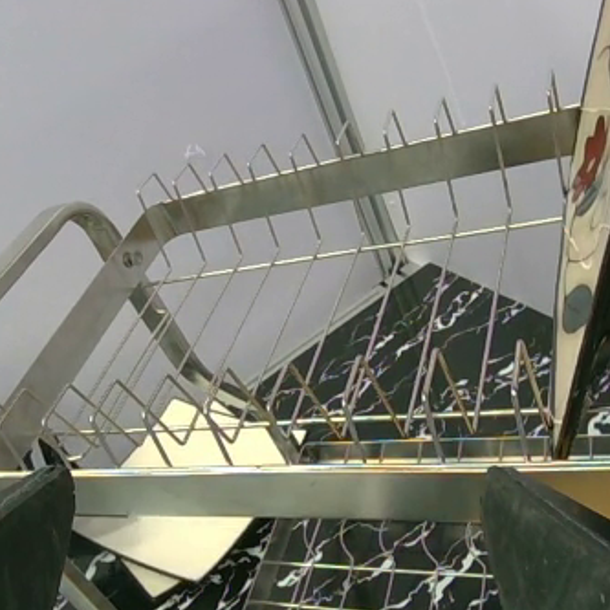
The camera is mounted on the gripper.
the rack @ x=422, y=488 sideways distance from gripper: Right 2.0 inches
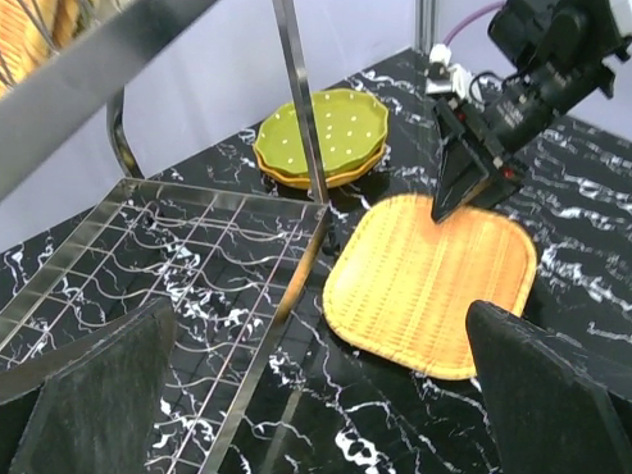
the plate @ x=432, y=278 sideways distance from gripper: Right 4.3 inches
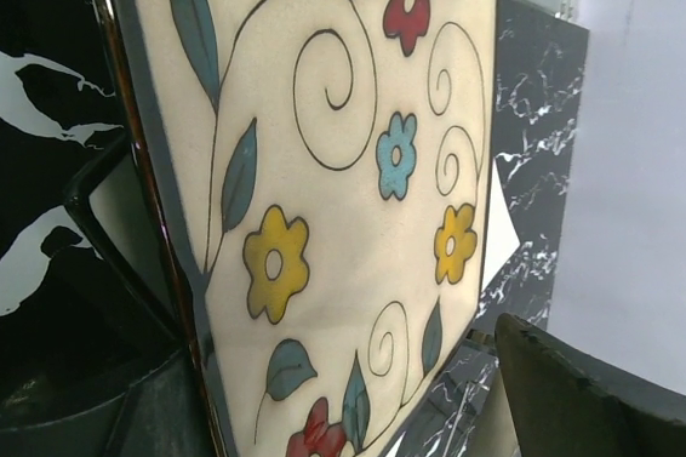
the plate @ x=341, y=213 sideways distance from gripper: Left 0.4 inches
